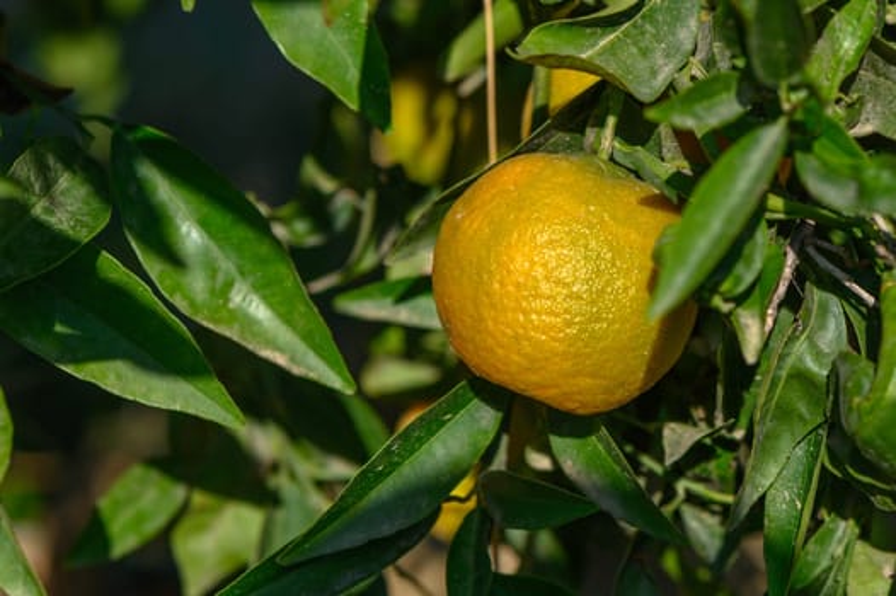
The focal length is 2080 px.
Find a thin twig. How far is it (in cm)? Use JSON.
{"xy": [786, 275], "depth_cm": 50.9}
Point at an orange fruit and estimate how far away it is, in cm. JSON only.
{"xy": [559, 283], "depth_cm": 49.6}
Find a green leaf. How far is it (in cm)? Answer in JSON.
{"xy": [218, 257], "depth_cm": 56.3}
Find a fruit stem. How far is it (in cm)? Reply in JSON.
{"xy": [610, 123], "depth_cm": 52.7}
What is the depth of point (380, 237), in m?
0.702
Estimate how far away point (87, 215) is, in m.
0.548
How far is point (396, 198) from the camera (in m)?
0.701
